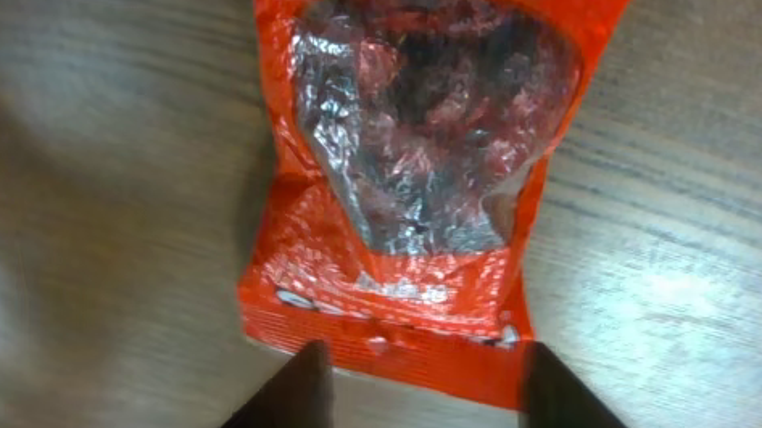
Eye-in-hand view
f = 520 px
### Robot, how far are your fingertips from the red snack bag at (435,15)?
The gap between the jaw tips and the red snack bag at (435,15) is about 89 millimeters.

